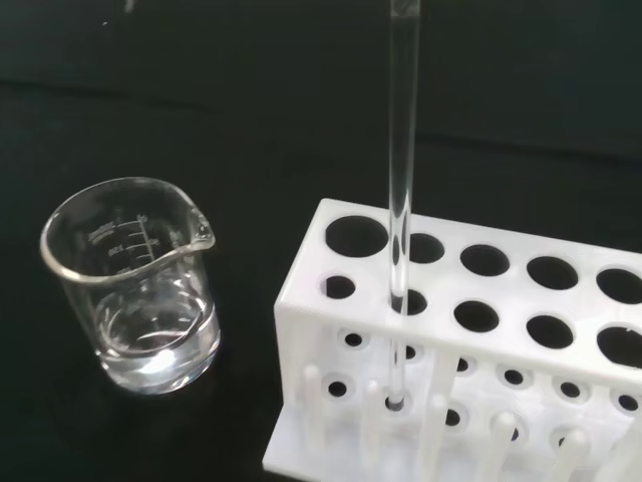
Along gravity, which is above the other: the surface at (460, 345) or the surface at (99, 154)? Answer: surface at (460, 345)
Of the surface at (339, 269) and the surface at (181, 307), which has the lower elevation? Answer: surface at (181, 307)
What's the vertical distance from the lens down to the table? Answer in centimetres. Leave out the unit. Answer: 28.9
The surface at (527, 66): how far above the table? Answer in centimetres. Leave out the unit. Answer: 0.0
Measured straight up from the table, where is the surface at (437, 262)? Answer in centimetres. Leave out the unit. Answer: 8.8
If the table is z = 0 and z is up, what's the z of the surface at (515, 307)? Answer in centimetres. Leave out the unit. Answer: 8.9
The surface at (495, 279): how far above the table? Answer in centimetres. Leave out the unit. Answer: 8.8
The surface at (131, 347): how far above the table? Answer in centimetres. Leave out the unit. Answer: 4.4
